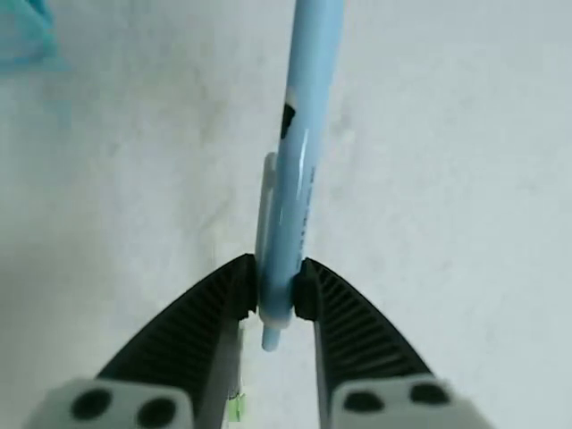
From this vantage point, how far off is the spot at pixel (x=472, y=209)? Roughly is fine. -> 245 millimeters
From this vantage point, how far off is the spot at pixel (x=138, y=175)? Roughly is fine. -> 220 millimeters
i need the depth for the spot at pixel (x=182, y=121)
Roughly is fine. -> 222 millimeters
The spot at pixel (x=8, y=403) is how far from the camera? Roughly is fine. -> 220 millimeters
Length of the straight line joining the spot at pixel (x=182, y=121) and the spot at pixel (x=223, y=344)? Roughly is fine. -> 154 millimeters
